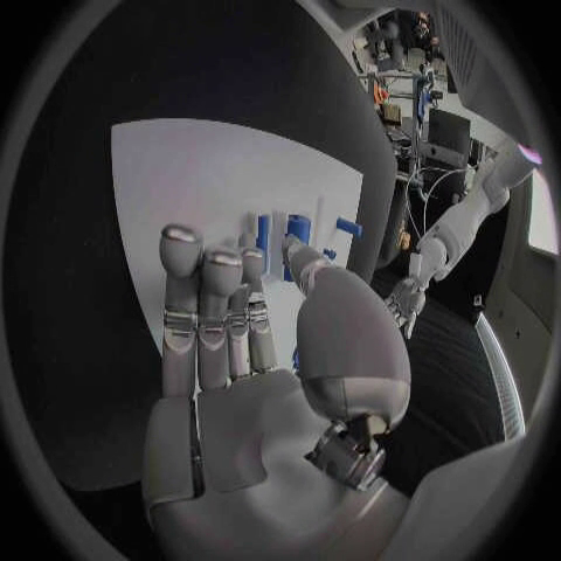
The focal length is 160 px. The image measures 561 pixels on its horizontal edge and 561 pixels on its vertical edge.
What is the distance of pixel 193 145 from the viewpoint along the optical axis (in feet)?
0.308

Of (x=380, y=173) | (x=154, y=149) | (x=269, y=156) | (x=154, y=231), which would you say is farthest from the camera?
(x=380, y=173)

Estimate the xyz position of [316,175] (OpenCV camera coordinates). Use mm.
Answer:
(53, -111, 187)

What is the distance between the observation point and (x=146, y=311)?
11.0 cm

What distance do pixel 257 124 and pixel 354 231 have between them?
0.611ft

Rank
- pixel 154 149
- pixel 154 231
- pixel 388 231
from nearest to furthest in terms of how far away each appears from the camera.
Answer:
pixel 154 149 → pixel 154 231 → pixel 388 231

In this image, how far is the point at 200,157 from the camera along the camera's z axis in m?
0.101

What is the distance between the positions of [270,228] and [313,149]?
0.353 ft

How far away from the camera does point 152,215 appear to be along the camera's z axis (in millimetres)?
93

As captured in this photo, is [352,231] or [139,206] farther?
[352,231]

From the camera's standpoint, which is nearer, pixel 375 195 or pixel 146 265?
pixel 146 265

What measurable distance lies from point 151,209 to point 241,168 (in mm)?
80

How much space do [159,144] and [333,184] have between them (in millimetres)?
225

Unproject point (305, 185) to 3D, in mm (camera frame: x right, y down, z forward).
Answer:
(37, -95, 181)

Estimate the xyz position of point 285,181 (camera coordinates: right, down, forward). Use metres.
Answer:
(0.011, -0.087, 0.161)

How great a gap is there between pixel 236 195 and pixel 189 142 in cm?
5.6

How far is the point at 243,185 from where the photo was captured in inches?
5.25

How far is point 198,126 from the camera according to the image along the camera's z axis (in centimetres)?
9.0

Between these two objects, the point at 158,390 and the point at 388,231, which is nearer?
the point at 158,390

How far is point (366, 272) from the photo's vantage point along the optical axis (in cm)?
55.5

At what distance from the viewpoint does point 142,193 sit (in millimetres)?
82

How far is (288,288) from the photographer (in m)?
0.228

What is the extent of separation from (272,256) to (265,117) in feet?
0.401
